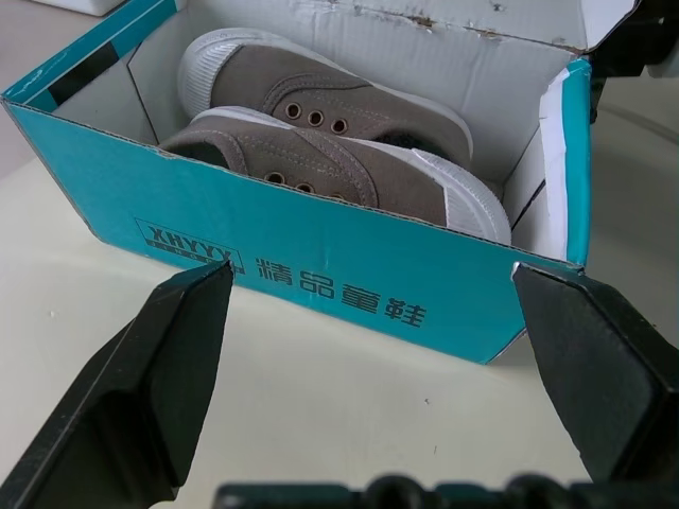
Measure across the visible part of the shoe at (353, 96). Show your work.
Actual size ≈ 15.6 cm
Edge pixels: (180, 65), (459, 116)
Size in pixels = √((459 − 180)² + (116 − 65)²) = 284 px
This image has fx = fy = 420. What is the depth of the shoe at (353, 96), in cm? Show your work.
Depth = focal length × actual size ÷ size in pixels = 420 × 15.6 ÷ 284 = 23.1 cm
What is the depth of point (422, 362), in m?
0.191
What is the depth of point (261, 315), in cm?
19.8
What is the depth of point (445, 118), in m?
0.223
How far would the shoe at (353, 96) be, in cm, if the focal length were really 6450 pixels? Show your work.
Depth = focal length × actual size ÷ size in pixels = 6450 × 15.6 ÷ 284 = 354.3 cm
